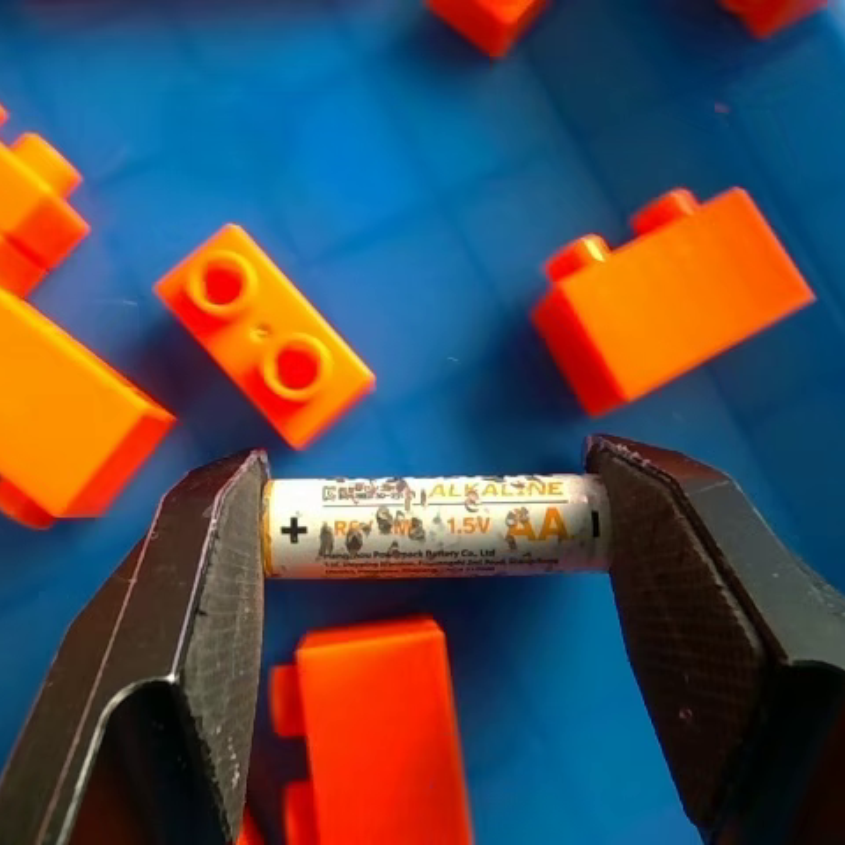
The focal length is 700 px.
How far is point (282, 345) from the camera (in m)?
0.094
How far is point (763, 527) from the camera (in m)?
0.070
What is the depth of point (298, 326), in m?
0.097
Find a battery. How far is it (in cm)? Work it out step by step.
Location: (430, 527)
Edge pixels: (434, 477), (436, 576)
Size in the image = sqrt((436 - 434)^2 + (576 - 477)^2) = 99 px
Actual size: about 1.4 cm
Distance = focal length * actual size / size in the image = 700 * 1.4 / 99 = 9.9 cm
